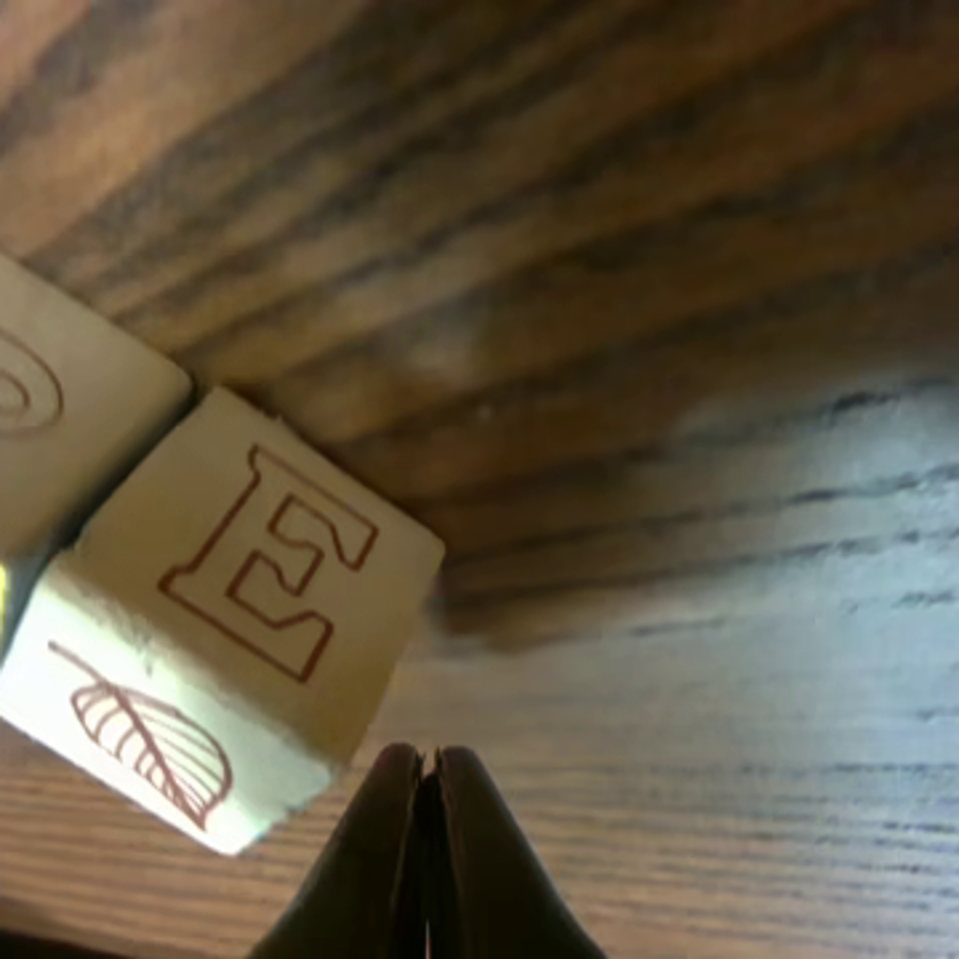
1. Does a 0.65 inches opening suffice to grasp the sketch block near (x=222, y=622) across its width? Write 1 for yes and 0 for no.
0
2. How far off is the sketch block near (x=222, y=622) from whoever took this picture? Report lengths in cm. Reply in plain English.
From the lens, the sketch block near (x=222, y=622) is about 7.7 centimetres away.
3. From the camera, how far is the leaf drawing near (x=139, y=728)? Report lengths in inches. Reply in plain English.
In this image, the depth of the leaf drawing near (x=139, y=728) is roughly 3.2 inches.
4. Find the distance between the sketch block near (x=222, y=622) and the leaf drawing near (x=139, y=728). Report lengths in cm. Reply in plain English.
Between the sketch block near (x=222, y=622) and the leaf drawing near (x=139, y=728), the distance is 1.4 centimetres.
